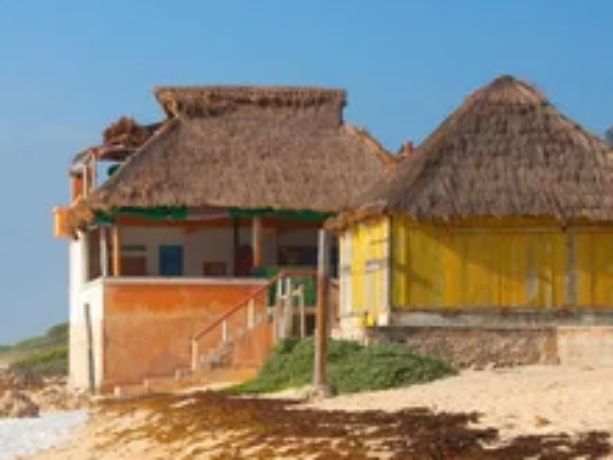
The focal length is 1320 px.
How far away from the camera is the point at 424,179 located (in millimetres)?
25613

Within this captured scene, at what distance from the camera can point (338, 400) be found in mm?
20349

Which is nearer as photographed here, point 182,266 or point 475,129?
point 475,129

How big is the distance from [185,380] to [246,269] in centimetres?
712

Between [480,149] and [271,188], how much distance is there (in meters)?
6.98

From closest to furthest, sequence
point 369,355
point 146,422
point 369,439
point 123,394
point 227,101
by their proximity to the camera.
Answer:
point 369,439 < point 146,422 < point 369,355 < point 123,394 < point 227,101

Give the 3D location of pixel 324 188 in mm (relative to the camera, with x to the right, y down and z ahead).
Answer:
(404, -995, 32498)

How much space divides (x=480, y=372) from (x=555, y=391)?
5598mm

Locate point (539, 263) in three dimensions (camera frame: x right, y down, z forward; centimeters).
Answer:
(431, 66, 2583)

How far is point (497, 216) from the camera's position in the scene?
25444 millimetres

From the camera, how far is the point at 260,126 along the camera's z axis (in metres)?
33.8

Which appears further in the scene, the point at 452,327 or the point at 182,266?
the point at 182,266

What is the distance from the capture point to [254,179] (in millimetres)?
32064

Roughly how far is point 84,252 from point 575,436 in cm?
2228

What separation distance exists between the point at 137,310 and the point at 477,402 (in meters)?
13.0

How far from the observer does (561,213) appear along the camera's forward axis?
25583 mm

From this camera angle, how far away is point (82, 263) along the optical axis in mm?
34024

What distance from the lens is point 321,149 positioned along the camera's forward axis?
111 ft

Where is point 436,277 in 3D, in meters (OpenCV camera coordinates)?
(2.39, 0.91, 25.48)

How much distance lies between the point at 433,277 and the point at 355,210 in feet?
7.22

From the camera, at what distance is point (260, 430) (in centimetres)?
1543

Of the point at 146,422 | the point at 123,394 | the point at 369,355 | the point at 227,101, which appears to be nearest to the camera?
the point at 146,422
